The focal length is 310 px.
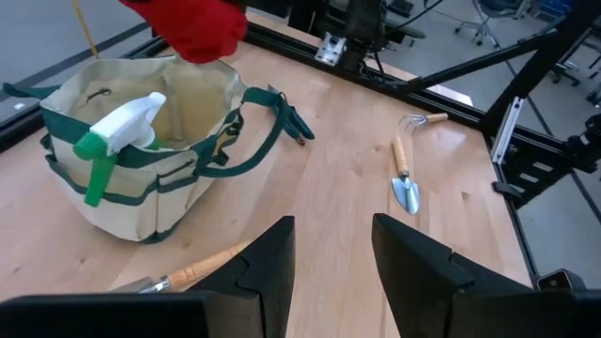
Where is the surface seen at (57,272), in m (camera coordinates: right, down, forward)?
(-0.237, 0.097, 0.291)

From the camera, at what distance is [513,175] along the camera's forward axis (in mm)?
773

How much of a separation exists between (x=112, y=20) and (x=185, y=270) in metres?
2.654

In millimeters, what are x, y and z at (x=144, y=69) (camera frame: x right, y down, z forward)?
(-168, -109, 320)

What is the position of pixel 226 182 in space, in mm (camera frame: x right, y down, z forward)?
(-105, 14, 420)

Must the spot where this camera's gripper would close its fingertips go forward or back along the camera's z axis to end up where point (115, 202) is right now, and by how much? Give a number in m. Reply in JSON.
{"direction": "forward", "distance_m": 0.140}

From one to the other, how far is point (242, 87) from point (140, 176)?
0.156 meters

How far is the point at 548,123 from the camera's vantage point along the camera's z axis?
9.877 feet

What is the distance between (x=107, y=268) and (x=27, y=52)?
2.200 meters

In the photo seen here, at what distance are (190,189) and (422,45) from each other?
152.77 inches

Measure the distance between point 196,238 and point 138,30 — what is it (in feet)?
8.123

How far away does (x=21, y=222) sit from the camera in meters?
0.312

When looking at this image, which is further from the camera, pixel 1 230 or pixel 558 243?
pixel 558 243

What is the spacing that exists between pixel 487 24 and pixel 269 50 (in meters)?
4.840

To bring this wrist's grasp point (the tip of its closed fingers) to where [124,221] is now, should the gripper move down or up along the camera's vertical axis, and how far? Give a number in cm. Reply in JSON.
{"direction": "down", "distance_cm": 2.5}

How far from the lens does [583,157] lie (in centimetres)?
70.7

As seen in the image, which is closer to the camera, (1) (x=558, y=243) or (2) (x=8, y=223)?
(2) (x=8, y=223)

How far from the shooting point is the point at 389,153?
56.6 centimetres

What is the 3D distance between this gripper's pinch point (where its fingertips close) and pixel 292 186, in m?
0.339

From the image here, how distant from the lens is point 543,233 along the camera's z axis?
1.994 meters

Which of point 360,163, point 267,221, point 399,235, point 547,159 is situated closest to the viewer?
point 399,235

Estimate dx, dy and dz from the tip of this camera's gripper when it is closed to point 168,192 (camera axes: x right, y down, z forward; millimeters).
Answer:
(-132, 0, 166)

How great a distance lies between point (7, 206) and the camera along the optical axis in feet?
1.049

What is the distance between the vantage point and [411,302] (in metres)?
0.077

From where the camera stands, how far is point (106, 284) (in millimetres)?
295

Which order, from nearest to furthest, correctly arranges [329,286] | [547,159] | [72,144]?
[72,144]
[329,286]
[547,159]

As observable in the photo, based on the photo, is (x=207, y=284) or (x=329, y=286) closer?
(x=207, y=284)
